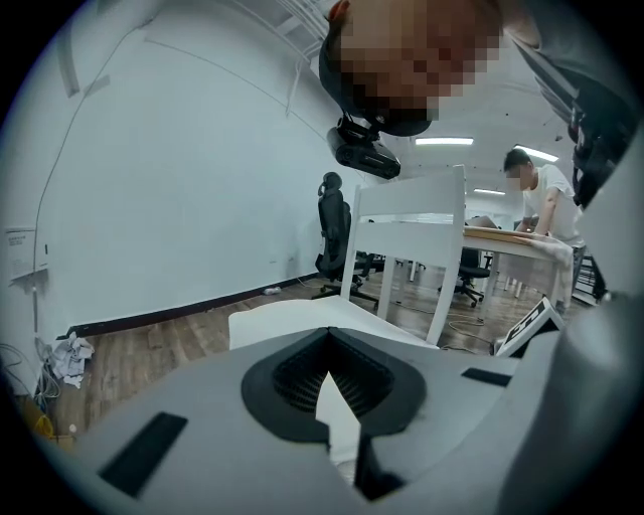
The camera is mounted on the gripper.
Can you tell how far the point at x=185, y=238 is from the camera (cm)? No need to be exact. The depth is 82 cm.
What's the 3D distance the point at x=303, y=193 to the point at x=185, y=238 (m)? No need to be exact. I get 1.29 m.
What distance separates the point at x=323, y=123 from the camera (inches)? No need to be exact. Around 70 in.
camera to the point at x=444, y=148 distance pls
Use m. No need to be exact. Looks like 3.14 m.
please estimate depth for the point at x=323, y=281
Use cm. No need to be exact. Around 205 cm.
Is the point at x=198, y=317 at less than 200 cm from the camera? Yes
